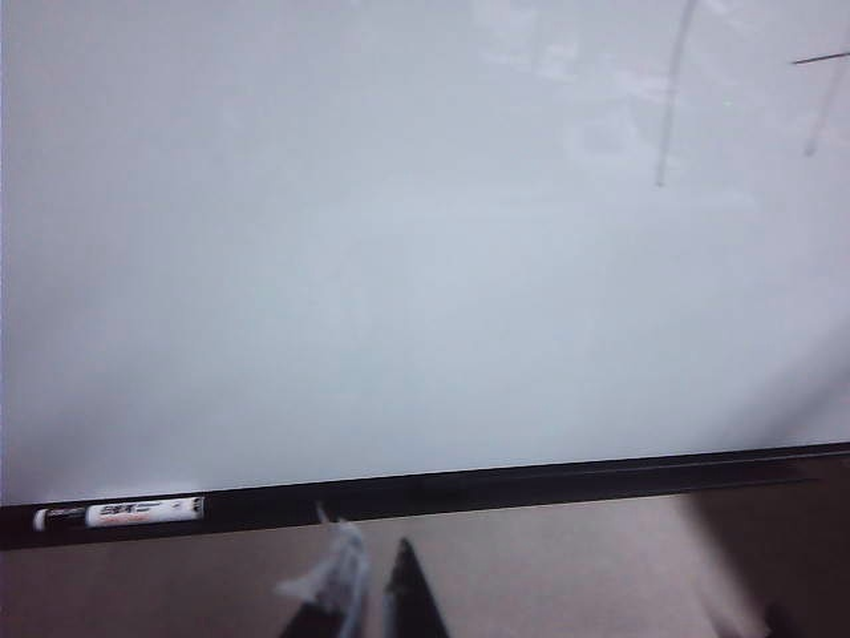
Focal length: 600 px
> How far from the tips of my gripper is the sum near (x=671, y=93)?
34.3 centimeters
> would 20 centimeters of forward travel leave the gripper short of the board near (x=400, y=266)
Yes or no?
yes
